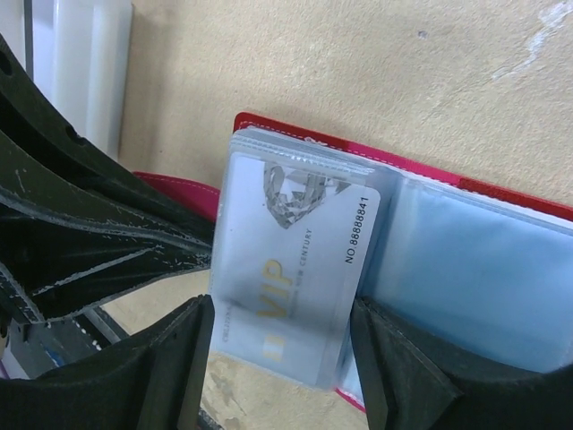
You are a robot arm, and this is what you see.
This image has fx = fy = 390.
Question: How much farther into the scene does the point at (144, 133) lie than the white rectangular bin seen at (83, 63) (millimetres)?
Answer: 37

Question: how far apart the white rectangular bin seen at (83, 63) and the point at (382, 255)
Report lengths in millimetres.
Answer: 170

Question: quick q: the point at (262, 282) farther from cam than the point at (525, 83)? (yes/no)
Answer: yes

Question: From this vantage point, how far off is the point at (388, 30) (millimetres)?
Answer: 135

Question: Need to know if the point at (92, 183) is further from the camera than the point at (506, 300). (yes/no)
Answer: yes

